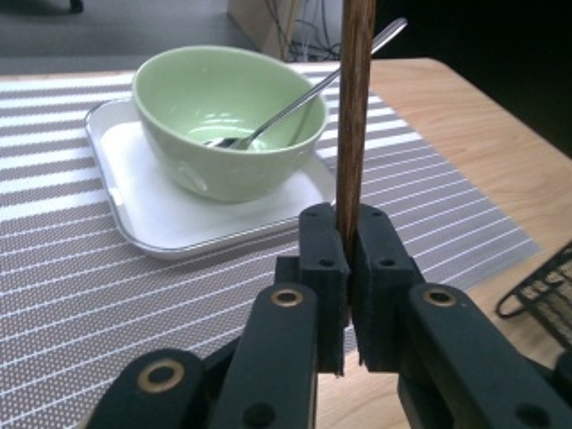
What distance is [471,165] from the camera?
375 mm

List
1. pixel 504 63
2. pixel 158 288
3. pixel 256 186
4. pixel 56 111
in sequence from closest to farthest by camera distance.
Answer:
pixel 158 288 → pixel 256 186 → pixel 56 111 → pixel 504 63

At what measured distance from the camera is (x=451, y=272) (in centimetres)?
27.3

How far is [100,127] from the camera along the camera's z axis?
0.942ft

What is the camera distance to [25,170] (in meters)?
0.256

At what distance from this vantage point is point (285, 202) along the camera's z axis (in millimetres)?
281

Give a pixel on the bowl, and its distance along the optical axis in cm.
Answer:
(226, 115), 29.7 cm

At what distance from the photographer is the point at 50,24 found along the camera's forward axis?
149.3 cm

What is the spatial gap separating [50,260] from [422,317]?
0.215 metres

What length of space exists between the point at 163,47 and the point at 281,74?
57.79 inches

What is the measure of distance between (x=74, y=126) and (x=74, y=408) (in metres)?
0.204

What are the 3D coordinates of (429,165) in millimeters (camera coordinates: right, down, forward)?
(135, -46, 359)

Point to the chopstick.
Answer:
[354, 115]

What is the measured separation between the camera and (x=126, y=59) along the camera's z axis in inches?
56.67

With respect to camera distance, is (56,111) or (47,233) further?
(56,111)

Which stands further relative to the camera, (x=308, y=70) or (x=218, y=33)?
(x=218, y=33)

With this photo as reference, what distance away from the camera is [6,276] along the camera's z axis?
0.678 ft

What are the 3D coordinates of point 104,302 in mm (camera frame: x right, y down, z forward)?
(-95, 47, 207)

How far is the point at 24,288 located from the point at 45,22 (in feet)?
5.527
